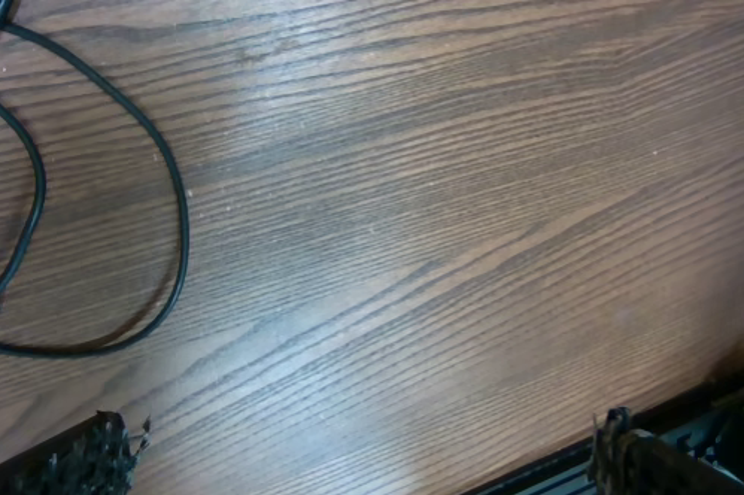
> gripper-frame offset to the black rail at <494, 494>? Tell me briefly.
9.9 cm right, 25.5 cm down and 19.4 cm forward to get there.
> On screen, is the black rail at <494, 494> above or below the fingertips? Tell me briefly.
In the image, the black rail at <494, 494> is below the fingertips.
